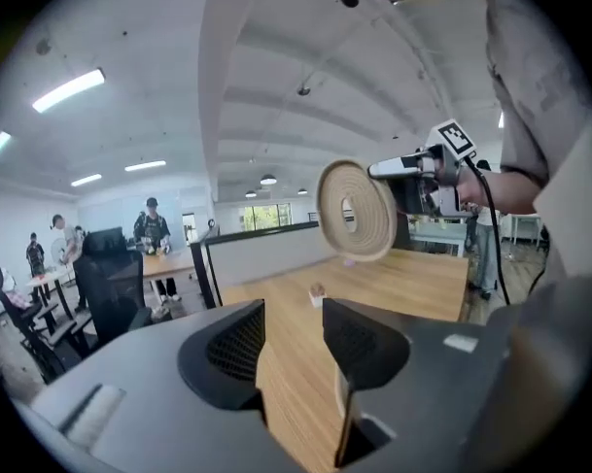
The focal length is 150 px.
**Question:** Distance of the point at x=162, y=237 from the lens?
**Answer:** 176.9cm

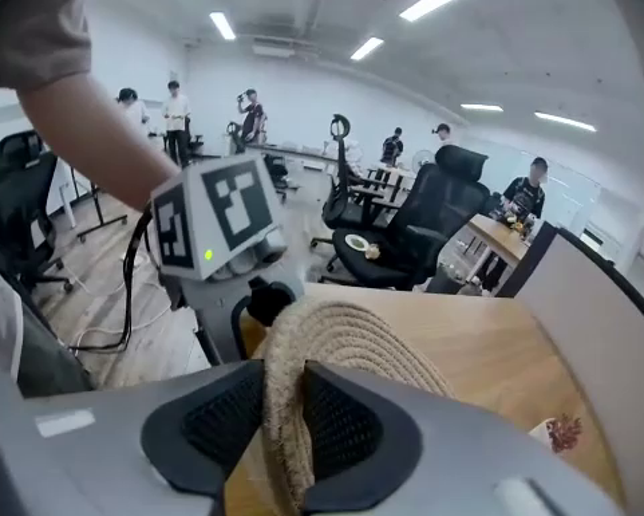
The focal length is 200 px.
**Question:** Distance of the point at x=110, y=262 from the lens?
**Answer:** 116.3cm

